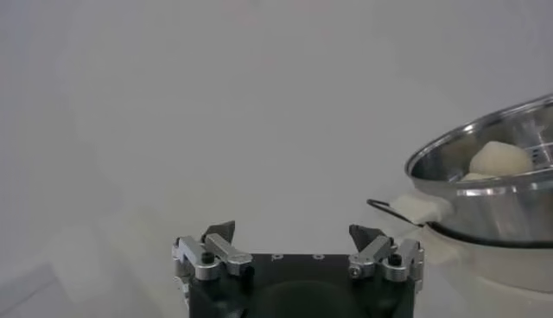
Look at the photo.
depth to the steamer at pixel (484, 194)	11.2 inches.
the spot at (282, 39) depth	23.9 inches.
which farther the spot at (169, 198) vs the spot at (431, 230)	The spot at (169, 198).
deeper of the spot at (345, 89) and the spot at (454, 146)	The spot at (345, 89).
